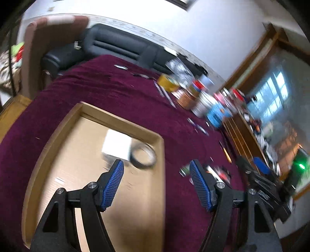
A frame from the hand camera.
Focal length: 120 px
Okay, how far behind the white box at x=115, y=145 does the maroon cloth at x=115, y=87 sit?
0.159 m
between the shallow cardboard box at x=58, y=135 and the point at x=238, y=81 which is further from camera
The point at x=238, y=81
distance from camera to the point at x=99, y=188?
0.070 m
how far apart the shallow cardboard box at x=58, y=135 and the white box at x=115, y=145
0.109 m
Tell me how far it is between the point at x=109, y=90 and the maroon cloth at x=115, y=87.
0.033 m
